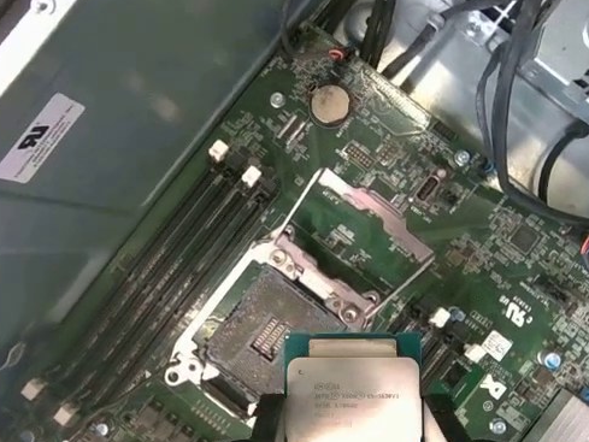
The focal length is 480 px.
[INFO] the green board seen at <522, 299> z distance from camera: 24.1cm
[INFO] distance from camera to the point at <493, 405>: 24.0cm
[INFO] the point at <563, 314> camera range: 24.0cm
